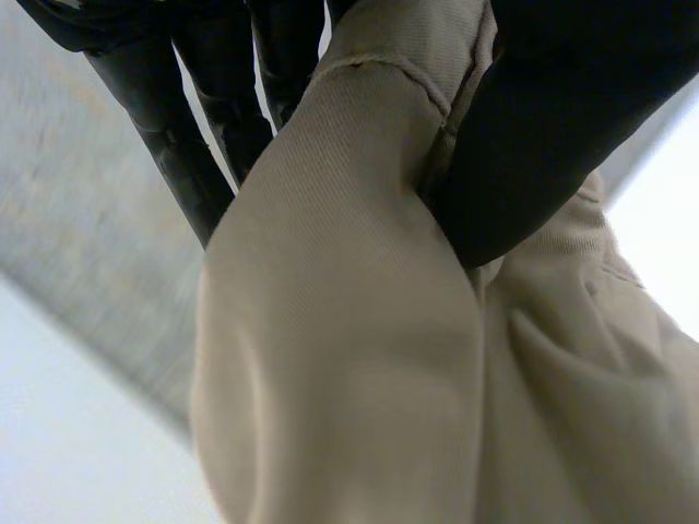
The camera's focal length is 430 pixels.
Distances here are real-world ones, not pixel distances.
Euclidean distance the point at column 156, row 304 to the point at column 76, row 475 ... 19.9 cm
more remote of the point at column 204, row 64 and the point at column 156, row 304 ... the point at column 156, row 304
distance camera to the point at column 25, row 130 ... 50.8 cm
spatial distance the point at column 25, row 130 to the point at column 204, row 64 ... 53.2 cm
